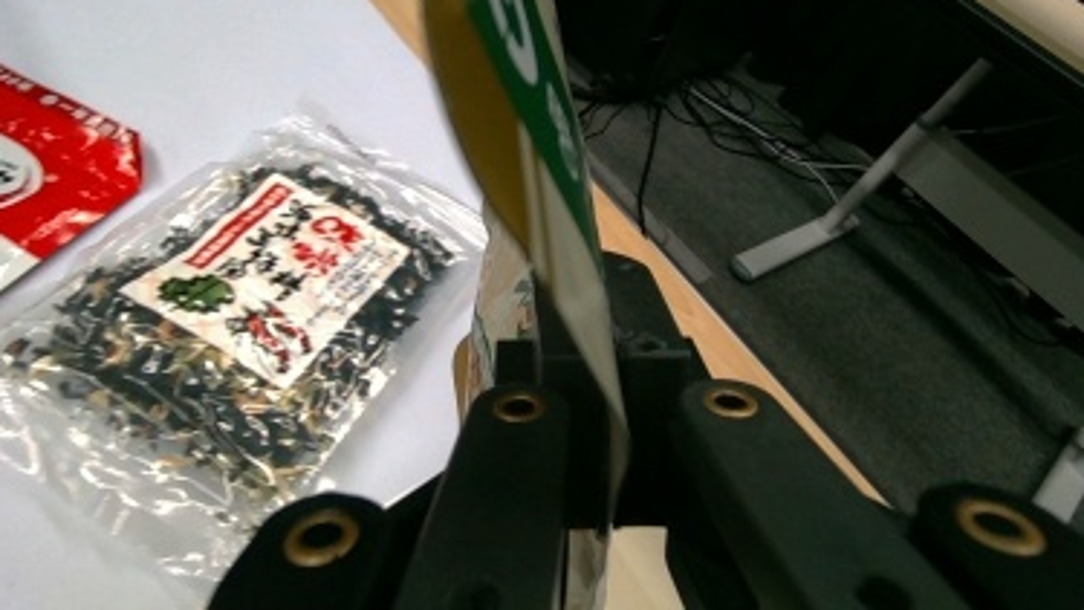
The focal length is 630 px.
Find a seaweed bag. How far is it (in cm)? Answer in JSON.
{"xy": [171, 391], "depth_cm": 29.1}
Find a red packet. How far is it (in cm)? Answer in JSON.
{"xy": [27, 160], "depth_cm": 36.4}
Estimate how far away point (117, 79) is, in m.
0.429
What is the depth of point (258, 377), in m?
0.304
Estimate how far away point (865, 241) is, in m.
1.718
